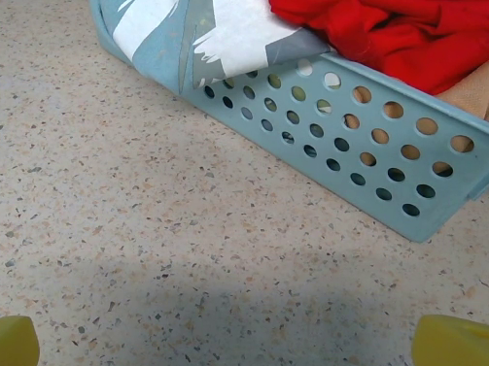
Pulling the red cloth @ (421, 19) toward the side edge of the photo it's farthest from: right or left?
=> left
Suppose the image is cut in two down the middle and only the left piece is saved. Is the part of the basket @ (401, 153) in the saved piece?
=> no
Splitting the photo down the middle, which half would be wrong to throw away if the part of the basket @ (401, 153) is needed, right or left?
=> right
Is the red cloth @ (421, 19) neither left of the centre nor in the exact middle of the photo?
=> yes
